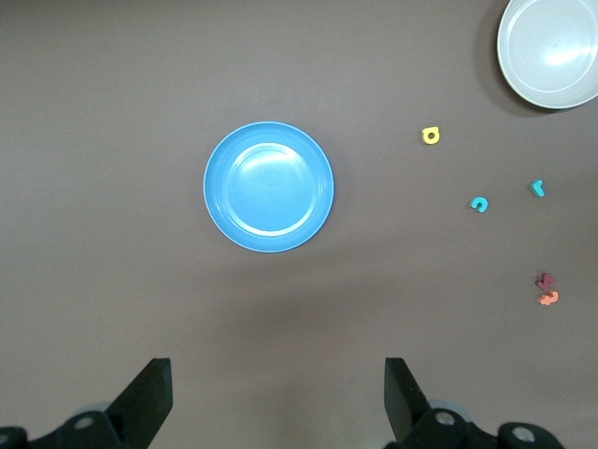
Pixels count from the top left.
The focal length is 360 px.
Prompt: Is the blue plate at [268, 182] more than 0.31 meters wide, edge to edge?
Response: no

Prompt: Give me the depth of the blue plate at [268, 182]. Measure in m. Roughly is fine.
Response: 0.56 meters

